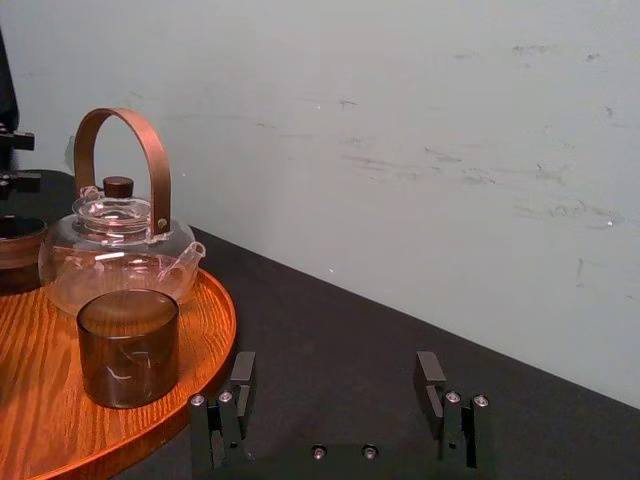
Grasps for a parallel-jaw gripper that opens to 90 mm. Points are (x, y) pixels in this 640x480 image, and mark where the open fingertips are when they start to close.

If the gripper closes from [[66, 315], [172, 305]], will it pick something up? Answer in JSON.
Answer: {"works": false, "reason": "misses"}

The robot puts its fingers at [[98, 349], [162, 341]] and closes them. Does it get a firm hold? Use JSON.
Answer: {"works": false, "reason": "too_narrow"}

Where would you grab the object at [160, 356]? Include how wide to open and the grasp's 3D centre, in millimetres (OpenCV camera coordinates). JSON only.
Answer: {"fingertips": [[60, 355], [193, 339]], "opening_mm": 88, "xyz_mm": [-139, 74, 285]}

